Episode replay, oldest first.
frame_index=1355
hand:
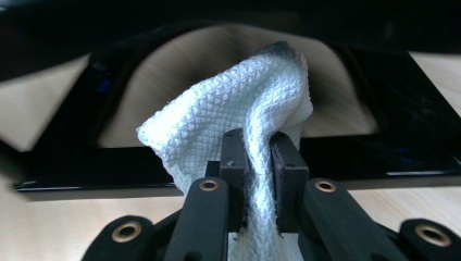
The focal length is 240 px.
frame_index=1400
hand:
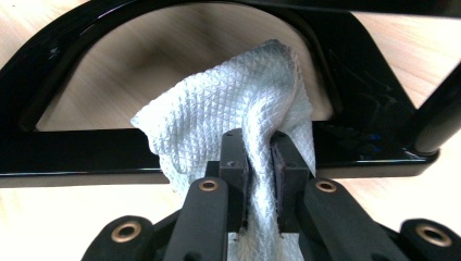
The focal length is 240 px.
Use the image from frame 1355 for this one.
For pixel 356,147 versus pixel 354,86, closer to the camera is pixel 356,147.
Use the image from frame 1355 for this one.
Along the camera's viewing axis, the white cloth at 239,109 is four inches out.
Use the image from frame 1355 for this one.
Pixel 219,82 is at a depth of four inches.
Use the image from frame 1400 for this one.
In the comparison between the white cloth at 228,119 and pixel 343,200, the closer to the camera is pixel 343,200.
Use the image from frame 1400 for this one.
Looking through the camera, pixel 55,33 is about seven inches away.
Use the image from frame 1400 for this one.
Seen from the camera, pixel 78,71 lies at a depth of seven inches.
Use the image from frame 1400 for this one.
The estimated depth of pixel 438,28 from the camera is eight inches.
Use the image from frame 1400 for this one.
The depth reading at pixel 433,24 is eight inches.
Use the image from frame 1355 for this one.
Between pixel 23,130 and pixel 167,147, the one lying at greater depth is pixel 23,130.
